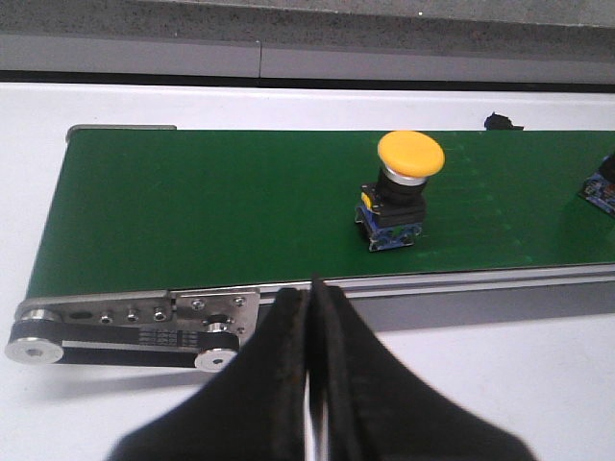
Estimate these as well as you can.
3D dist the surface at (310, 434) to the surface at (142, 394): 0.230 m.
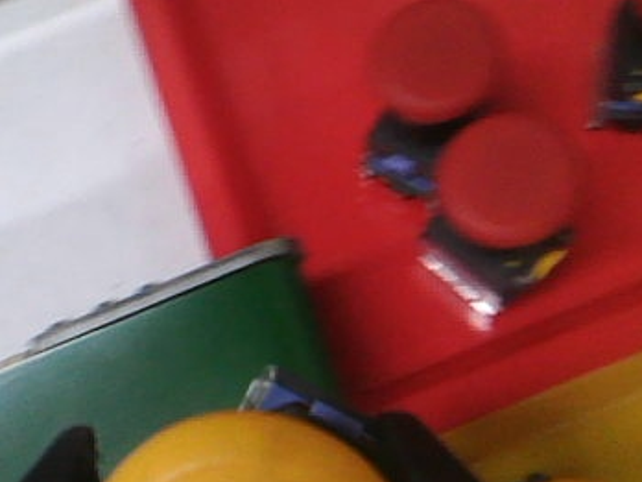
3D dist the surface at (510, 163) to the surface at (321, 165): 0.099 m.
